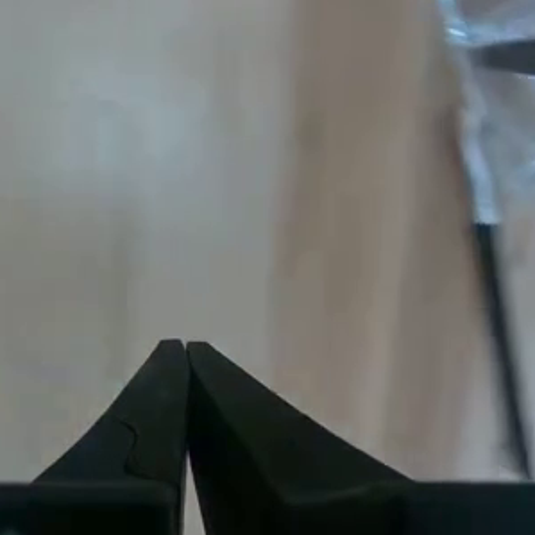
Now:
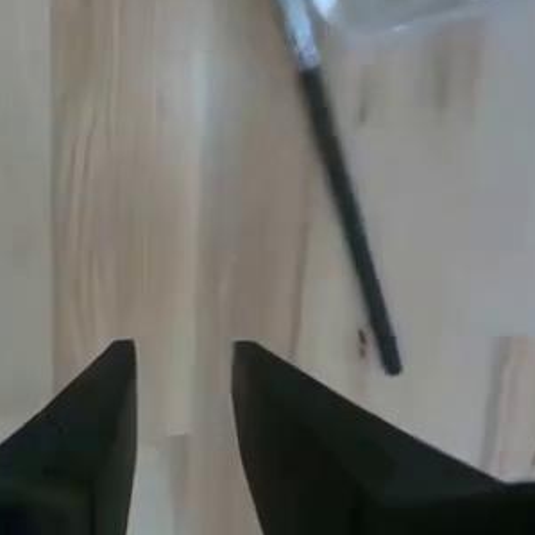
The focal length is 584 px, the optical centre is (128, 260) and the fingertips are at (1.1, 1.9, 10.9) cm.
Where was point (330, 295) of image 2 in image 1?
[481, 407]
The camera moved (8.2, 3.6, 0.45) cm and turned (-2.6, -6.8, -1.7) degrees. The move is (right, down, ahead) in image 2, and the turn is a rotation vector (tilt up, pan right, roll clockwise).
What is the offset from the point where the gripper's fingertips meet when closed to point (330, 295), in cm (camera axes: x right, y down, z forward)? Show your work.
Same point in image 1: (481, 407)
Lens distortion: small
With the camera's turn undone = (481, 407) rotated by (2.6, 6.8, 1.7) degrees = (574, 402)
Parallax in x = 574 - 330 = 244 px
Pixels from centre = 574 - 128 = 446 px
Depth = (focal length * move right - pixels from centre * move ahead) / parallax = (584 * 8.2 - 446 * 0.45) / 244 = (4788.8 - 200.7) / 244 = 4588.1 / 244 = 18.8 cm
Right of the camera = (x - centre x) * depth / focal length = (330 - 128) * 18.8 / 584 = 6.5 cm
Down from the camera = (y - centre y) * depth / focal length = (295 - 260) * 18.8 / 584 = 1.1 cm
From the fingertips = (right, down, depth) - fingertips = (6.5, 1.1, 18.8) - (1.1, 1.9, 10.9) = (5.4, -0.8, 7.9) cm
Between the fingers? no
